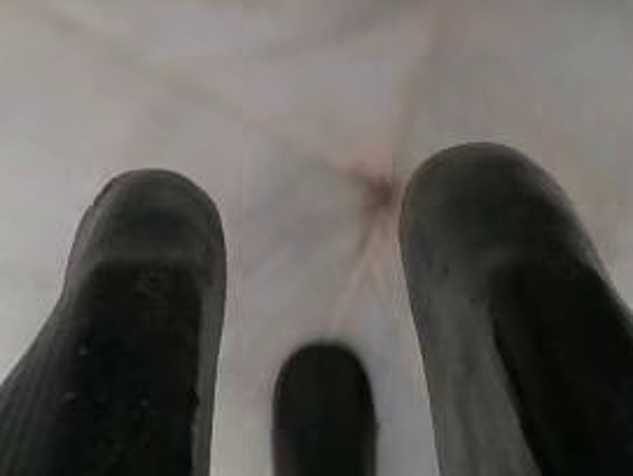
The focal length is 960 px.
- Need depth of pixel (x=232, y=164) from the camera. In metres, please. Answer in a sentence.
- Seen from the camera, pixel (x=232, y=164) lies at a depth of 0.681 m.
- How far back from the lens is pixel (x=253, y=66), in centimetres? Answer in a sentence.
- The estimated depth of pixel (x=253, y=66) from the camera is 68.5 cm.
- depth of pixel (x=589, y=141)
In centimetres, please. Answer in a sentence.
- Seen from the camera, pixel (x=589, y=141) lies at a depth of 70.3 cm.
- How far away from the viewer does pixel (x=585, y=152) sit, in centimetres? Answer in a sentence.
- Pixel (x=585, y=152) appears at a camera distance of 70.2 cm.
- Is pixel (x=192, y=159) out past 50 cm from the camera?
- Yes.
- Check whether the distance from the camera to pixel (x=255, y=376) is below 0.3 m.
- No.
